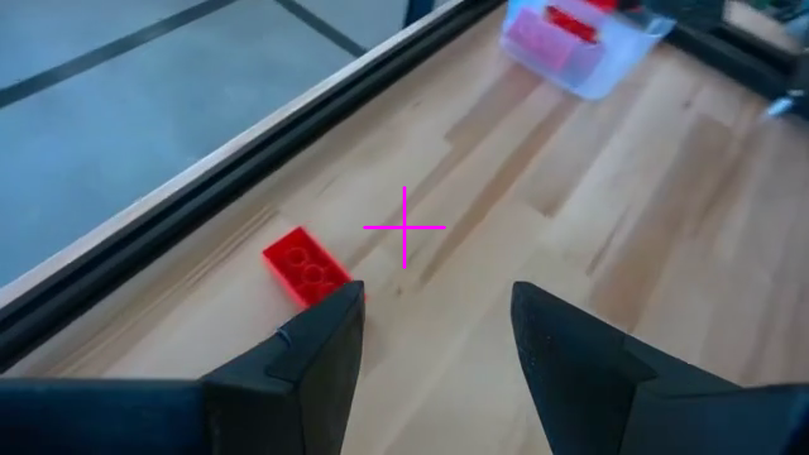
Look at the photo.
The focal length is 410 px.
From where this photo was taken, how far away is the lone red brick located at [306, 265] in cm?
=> 25.4 centimetres.
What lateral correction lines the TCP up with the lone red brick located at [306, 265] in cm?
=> Left: 7.3 centimetres.
